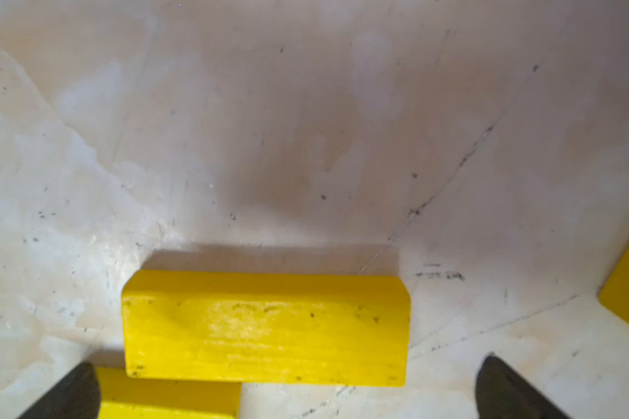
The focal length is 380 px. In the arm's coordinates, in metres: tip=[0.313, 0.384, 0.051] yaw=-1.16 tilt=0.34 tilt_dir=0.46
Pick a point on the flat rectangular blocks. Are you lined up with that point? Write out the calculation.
Flat rectangular blocks: pixel (265, 329)
Spot straight below the gripper: (279, 335)
Error right in the picture: about -0.004 m
Error up in the picture: about 0.002 m
Picture right, in the arm's axes = (cos(yaw), sin(yaw)) = (cos(-1.16), sin(-1.16)) = (0.399, -0.917)
Picture up, in the arm's axes = (-sin(yaw), cos(yaw)) = (0.917, 0.399)
Move = error right * picture right + error up * picture up = -0.004 * (0.399, -0.917) + 0.002 * (0.917, 0.399) = (0.000, 0.004) m
Goal = tip + move = (0.313, 0.384) + (0.000, 0.004) = (0.313, 0.388) m
Distance to move = sqrt(0.000^2 + 0.004^2) = 0.004 m
Lined up (within 0.02 m)? 0.004 < 0.02, so yes
